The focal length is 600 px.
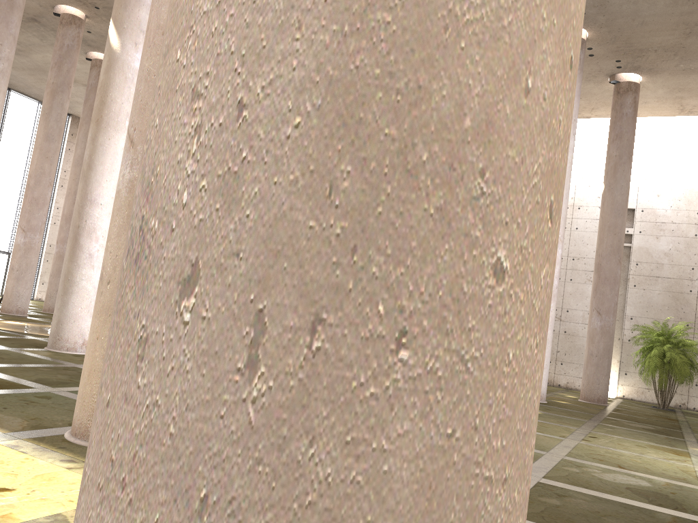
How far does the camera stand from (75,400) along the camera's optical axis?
7.17m

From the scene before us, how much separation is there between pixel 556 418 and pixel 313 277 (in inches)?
524

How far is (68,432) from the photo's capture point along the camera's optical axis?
5.56m

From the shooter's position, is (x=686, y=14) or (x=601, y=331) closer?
(x=686, y=14)

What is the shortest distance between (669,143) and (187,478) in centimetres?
2640

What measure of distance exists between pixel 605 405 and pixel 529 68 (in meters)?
19.6

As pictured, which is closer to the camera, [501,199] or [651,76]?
[501,199]

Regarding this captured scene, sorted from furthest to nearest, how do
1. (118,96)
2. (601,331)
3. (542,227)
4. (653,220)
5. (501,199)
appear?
(653,220) → (601,331) → (118,96) → (542,227) → (501,199)

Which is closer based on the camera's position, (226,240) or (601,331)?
(226,240)

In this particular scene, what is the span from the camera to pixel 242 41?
866mm

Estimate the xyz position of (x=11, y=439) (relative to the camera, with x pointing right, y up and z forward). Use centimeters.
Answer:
(-286, -151, 513)

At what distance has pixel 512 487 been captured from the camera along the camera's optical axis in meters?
0.91

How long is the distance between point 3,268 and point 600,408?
28778mm

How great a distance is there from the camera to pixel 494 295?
86cm

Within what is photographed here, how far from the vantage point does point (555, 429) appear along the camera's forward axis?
36.3 ft

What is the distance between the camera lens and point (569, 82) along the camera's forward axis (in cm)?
101

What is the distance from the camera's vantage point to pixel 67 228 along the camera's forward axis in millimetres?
23574

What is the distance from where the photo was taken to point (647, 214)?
23428 mm

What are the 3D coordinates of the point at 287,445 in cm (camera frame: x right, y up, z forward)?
(-8, -23, 77)

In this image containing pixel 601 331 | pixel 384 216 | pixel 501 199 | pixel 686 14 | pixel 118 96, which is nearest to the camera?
pixel 384 216

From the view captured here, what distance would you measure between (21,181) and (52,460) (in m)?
31.1

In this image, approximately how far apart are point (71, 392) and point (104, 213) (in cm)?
529

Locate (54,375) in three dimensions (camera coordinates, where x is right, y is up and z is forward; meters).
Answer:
(-4.28, -1.66, 8.78)
